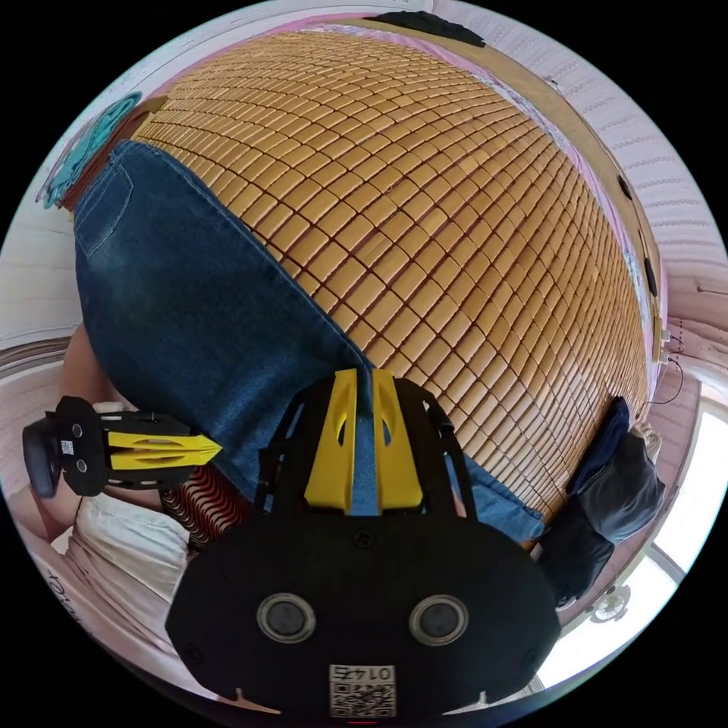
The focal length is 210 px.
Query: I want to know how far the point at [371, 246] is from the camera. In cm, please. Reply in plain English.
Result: Looks like 24.4 cm.
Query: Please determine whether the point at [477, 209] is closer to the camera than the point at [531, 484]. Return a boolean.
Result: true
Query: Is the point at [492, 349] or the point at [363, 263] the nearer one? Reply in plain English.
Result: The point at [363, 263], it seems.
